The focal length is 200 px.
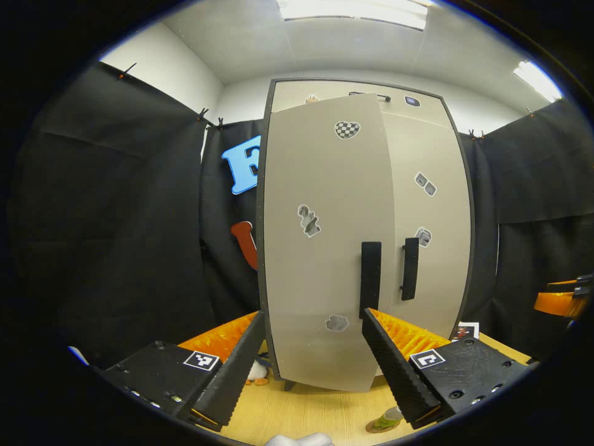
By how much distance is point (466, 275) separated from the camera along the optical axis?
0.32m

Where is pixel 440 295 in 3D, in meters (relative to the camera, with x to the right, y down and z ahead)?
(0.301, 0.177, 0.313)

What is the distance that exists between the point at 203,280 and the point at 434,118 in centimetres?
124.7

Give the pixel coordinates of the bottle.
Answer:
(393,414)

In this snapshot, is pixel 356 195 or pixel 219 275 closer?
pixel 356 195

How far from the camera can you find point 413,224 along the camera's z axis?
318mm

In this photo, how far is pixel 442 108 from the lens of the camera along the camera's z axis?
36.0 cm

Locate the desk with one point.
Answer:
[314, 415]

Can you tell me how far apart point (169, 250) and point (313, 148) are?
2.613ft

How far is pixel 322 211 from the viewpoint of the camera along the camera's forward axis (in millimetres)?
323

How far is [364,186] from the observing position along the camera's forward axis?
29.8cm

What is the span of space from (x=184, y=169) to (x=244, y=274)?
0.71 metres

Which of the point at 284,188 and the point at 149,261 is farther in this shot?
the point at 149,261

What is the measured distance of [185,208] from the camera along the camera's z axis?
34.28 inches

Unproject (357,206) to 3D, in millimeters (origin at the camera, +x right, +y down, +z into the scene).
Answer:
(96, -30, 301)

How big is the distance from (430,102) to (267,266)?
25.63 inches

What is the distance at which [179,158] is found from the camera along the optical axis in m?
0.81

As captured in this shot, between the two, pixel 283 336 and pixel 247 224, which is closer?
pixel 283 336

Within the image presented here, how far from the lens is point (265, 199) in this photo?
0.36m

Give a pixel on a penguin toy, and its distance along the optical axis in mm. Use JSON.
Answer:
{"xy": [255, 371], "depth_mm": 508}
